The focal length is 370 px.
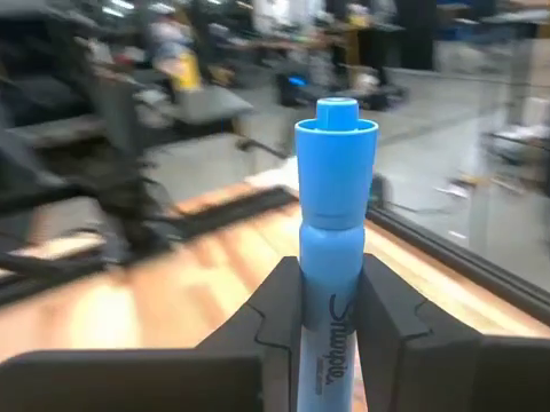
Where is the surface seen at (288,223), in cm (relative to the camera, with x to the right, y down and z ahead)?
(2.5, 3.2, 67.5)

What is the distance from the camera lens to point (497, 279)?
450 millimetres

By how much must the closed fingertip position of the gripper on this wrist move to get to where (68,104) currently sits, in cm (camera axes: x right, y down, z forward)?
(-15.8, -9.0, 15.4)

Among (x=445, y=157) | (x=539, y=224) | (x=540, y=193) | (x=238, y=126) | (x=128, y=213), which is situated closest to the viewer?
(x=128, y=213)

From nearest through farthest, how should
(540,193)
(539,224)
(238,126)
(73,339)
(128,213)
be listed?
(73,339) < (128,213) < (238,126) < (539,224) < (540,193)

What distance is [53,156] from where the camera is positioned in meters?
0.269

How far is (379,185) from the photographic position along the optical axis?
703mm

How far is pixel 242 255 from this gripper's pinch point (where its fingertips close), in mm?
504

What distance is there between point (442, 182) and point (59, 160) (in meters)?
2.664

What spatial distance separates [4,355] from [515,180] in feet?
9.200

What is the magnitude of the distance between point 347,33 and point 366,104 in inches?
34.85

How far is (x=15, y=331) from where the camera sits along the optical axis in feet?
1.702

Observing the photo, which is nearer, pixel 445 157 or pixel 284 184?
pixel 284 184

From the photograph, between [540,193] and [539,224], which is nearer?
[539,224]

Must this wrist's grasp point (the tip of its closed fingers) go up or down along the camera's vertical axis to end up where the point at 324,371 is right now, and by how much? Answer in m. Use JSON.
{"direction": "down", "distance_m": 0.026}

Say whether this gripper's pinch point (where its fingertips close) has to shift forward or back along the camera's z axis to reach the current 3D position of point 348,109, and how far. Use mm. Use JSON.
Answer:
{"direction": "back", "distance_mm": 28}

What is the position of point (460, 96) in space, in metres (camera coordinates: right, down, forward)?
(2.301, -1.359, 4.523)

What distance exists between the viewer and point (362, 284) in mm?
87

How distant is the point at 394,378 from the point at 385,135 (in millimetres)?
3817

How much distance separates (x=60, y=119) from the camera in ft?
0.855

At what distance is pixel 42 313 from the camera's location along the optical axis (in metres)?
0.546

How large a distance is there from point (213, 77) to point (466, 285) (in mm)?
1126

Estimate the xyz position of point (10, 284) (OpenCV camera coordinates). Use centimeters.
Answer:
(-41.8, 12.4, 59.5)

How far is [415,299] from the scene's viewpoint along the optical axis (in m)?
0.076

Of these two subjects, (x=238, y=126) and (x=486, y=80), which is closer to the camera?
(x=238, y=126)

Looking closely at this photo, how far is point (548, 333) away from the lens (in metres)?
0.387

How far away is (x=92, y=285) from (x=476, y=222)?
2069 millimetres
